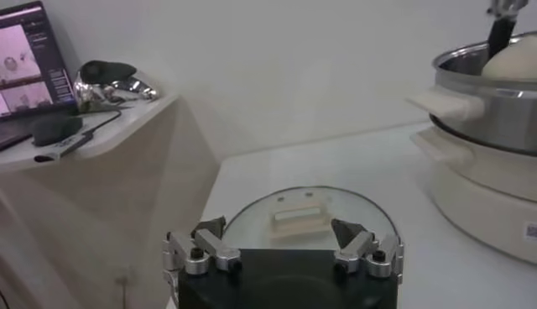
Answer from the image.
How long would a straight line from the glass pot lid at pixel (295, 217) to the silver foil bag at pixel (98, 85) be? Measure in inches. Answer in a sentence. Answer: I get 21.4 inches.
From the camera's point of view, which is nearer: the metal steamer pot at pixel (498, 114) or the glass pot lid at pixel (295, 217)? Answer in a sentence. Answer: The metal steamer pot is closest.
